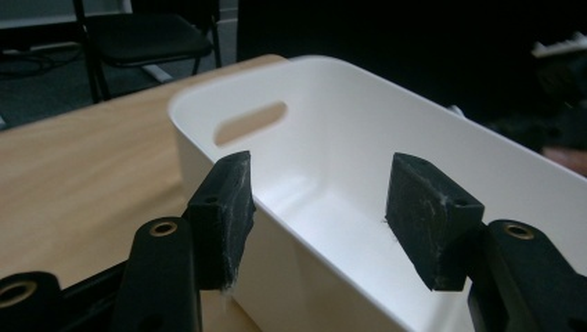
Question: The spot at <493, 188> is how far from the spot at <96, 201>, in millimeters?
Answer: approx. 359 millimeters

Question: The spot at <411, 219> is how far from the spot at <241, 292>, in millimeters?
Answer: approx. 171 millimeters

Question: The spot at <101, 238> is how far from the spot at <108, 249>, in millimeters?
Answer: approx. 15 millimeters

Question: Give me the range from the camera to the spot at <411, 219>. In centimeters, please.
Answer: approx. 8.9 centimeters

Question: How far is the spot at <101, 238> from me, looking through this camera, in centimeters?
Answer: approx. 27.1 centimeters

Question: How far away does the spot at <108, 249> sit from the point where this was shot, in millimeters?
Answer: approx. 264 millimeters

